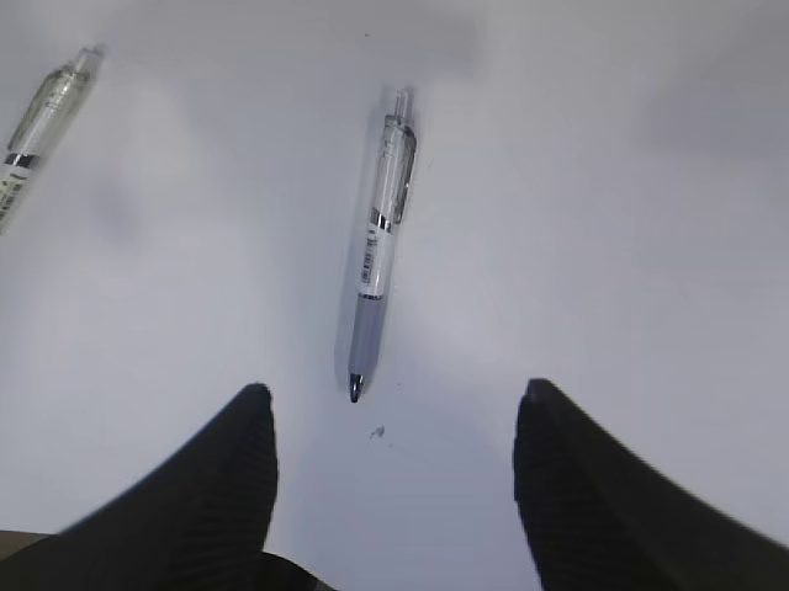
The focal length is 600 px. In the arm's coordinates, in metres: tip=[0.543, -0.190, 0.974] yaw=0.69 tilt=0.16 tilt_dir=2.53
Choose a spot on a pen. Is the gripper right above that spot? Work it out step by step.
Pen: pixel (398, 142)
Where the gripper would land: (400, 227)
Gap right in the image ≈ -0.001 m
Gap up in the image ≈ 0.040 m
Image right, in the arm's axes = (cos(yaw), sin(yaw)) = (cos(0.69), sin(0.69)) = (0.771, 0.637)
Image up, in the arm's axes = (-sin(yaw), cos(yaw)) = (-0.637, 0.771)
Move = gap right × image right + gap up × image up = -0.001 × (0.771, 0.637) + 0.040 × (-0.637, 0.771) = (-0.026, 0.030) m
New position = tip + move = (0.543, -0.190) + (-0.026, 0.030) = (0.517, -0.160) m
Distance to move = √((-0.026)² + 0.030²) = 0.040 m
Lined up (within 0.02 m)? 0.040 ≥ 0.02, so no
